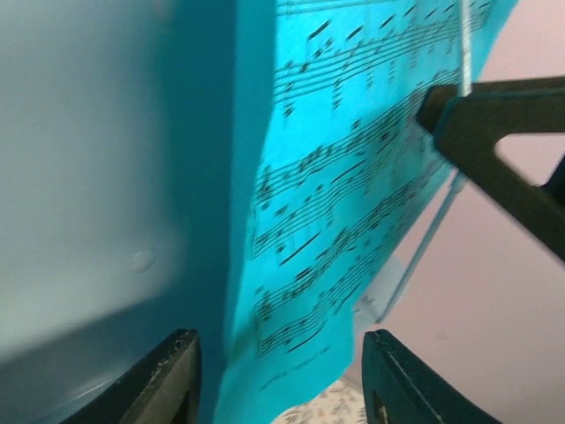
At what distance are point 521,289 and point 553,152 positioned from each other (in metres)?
0.196

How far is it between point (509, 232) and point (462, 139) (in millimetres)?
496

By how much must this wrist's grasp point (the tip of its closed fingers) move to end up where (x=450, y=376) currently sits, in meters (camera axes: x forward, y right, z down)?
(0.546, 0.282, 0.242)

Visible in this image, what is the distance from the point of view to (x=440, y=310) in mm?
609

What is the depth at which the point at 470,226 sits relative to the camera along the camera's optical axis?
54.1 centimetres

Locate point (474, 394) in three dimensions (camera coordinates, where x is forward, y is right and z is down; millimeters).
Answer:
(630, 316, 300)

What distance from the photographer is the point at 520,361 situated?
0.575 meters

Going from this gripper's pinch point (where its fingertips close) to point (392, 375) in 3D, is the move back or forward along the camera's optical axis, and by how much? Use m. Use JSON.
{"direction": "back", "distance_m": 0.024}

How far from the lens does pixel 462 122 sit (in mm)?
99

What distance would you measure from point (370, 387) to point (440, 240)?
1.725 ft

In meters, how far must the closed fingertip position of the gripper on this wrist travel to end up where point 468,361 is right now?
0.634

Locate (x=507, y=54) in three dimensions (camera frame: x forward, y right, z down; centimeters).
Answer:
(44.6, 26.3, -18.4)

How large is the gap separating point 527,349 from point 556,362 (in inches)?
1.51

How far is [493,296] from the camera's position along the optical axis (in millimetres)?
559

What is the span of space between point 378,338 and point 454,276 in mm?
552

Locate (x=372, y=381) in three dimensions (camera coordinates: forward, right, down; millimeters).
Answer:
(86, 20, 38)

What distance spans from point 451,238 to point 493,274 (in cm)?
7.7

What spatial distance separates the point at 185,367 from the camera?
81 millimetres

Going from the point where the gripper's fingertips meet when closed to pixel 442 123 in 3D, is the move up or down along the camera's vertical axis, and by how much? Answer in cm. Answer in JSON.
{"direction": "up", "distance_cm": 5.8}

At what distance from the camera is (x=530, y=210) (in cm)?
9.7

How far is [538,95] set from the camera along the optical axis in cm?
9.1

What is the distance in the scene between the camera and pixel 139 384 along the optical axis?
6.4 cm

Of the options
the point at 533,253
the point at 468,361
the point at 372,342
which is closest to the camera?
the point at 372,342

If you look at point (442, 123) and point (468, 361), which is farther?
point (468, 361)

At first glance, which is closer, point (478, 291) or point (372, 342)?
point (372, 342)

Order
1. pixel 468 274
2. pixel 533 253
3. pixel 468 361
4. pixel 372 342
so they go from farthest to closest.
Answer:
1. pixel 468 361
2. pixel 468 274
3. pixel 533 253
4. pixel 372 342
